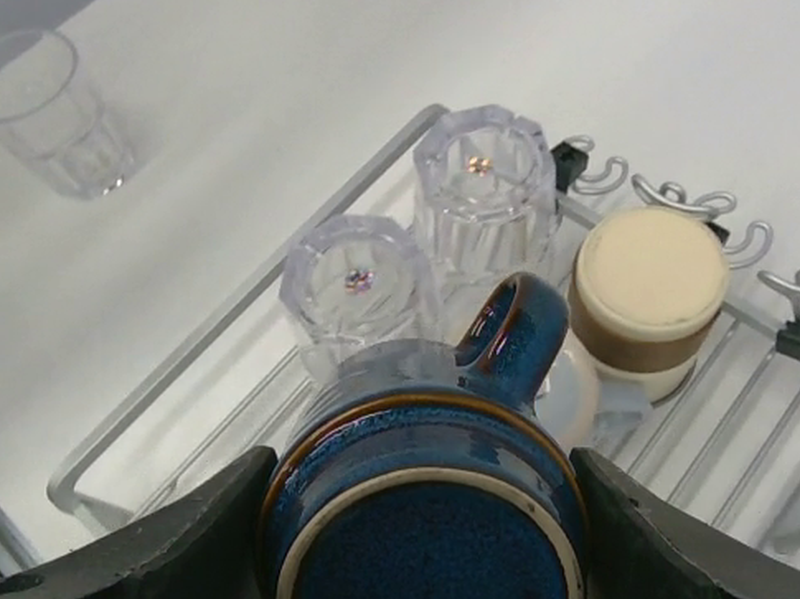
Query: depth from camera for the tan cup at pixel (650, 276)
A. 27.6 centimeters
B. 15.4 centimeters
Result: A
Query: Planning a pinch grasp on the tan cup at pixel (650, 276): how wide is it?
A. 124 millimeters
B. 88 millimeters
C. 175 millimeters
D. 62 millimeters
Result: D
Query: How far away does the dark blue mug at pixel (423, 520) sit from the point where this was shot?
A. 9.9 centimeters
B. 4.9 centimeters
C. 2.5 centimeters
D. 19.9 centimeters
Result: A
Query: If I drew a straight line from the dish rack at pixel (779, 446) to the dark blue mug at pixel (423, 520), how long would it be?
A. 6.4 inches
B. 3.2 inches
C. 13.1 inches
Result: C
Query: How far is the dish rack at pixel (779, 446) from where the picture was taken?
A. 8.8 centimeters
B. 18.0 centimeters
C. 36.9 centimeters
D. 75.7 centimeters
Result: C
